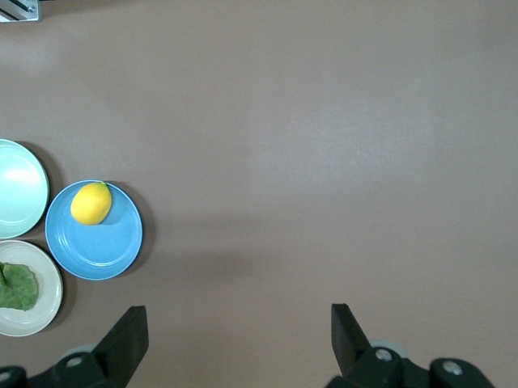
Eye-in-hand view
distance camera the lemon
A: 574mm
B: 306mm
-> A: 574mm
the lemon how wide
A: 79mm
B: 39mm
-> A: 79mm
How long would a straight line from the blue plate at [100, 242] to the lemon at [91, 204] be?
A: 207mm
B: 445mm
C: 97mm
D: 45mm
-> C: 97mm
How far is the blue plate from where the picture was taken?
A: 379mm
B: 629mm
C: 1044mm
-> B: 629mm
